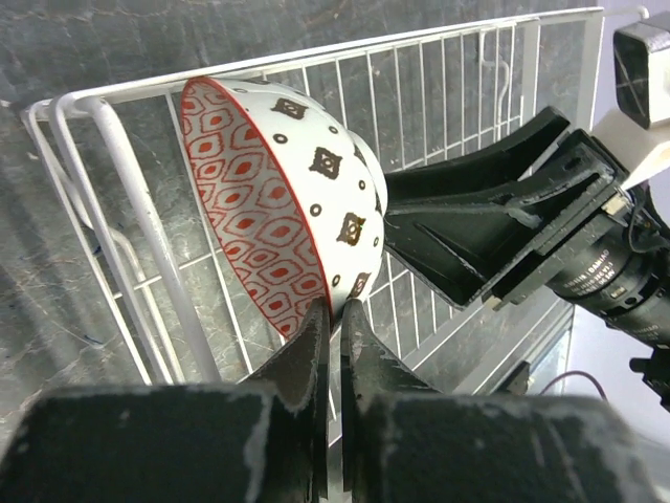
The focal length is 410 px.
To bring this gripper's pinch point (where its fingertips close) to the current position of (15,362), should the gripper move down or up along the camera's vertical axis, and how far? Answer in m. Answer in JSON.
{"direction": "down", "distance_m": 0.037}

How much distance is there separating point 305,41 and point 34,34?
15.2 centimetres

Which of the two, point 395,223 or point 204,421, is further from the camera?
point 395,223

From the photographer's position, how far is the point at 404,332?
44.1 cm

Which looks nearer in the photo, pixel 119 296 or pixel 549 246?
pixel 549 246

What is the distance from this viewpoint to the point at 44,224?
7.85 inches

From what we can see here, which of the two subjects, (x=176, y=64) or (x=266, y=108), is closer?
(x=266, y=108)

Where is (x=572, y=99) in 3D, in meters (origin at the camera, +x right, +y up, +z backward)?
(0.339, 0.223, -0.594)

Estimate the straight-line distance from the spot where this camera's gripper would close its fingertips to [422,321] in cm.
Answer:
32.9

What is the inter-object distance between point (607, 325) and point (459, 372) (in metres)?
0.316

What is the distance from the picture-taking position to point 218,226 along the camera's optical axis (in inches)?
7.43

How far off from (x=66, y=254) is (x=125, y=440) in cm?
21.8

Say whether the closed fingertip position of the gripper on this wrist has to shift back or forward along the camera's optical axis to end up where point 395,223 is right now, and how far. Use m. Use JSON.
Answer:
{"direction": "forward", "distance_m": 0.072}

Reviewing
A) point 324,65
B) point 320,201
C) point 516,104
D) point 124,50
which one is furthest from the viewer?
point 516,104

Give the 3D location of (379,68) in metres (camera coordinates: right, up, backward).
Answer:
(0.030, 0.145, -0.324)

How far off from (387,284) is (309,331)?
0.978 feet

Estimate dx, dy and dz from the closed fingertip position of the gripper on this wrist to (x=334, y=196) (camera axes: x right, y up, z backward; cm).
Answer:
(0.0, 3.6, 1.9)

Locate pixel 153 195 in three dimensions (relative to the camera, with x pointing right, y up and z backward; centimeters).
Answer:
(-10.7, 3.1, -23.1)

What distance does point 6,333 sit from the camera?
0.655 ft

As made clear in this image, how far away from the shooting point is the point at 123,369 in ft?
0.798

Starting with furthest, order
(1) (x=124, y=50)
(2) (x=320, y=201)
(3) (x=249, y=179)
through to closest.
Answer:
(1) (x=124, y=50), (3) (x=249, y=179), (2) (x=320, y=201)

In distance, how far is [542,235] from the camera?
19.6cm

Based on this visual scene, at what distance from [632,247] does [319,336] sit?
19.5cm

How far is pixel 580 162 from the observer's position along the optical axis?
0.594ft

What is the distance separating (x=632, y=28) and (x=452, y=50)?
0.699 feet

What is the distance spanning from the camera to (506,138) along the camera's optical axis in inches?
9.51

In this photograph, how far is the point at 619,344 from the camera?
0.801 metres
